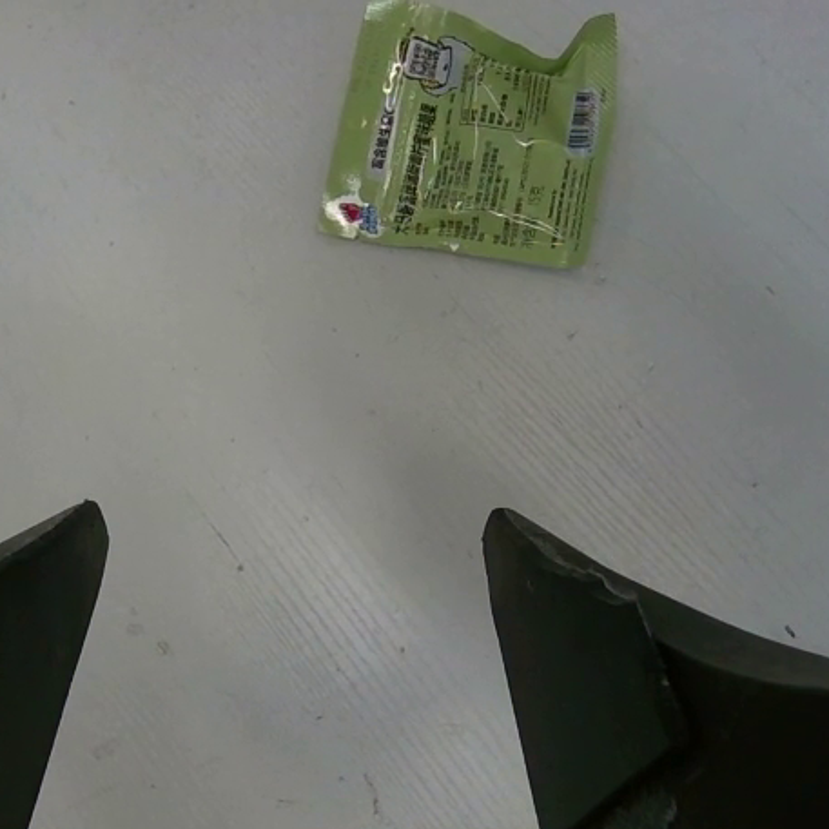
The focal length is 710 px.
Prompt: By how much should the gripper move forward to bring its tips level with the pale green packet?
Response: ~175 mm

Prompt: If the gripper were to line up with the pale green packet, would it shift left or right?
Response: right

